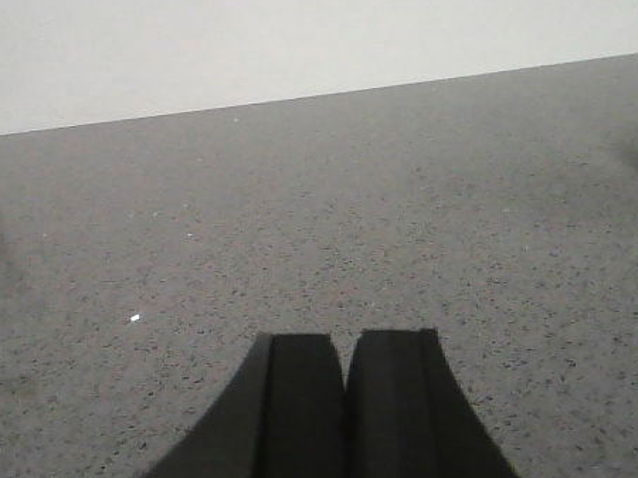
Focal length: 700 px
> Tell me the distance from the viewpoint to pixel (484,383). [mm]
Around 277 millimetres.
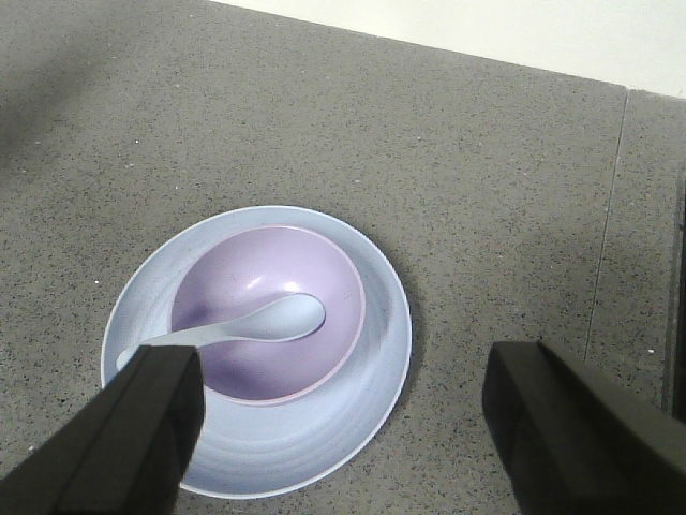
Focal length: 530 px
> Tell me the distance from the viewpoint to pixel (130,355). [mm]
Around 390 millimetres.
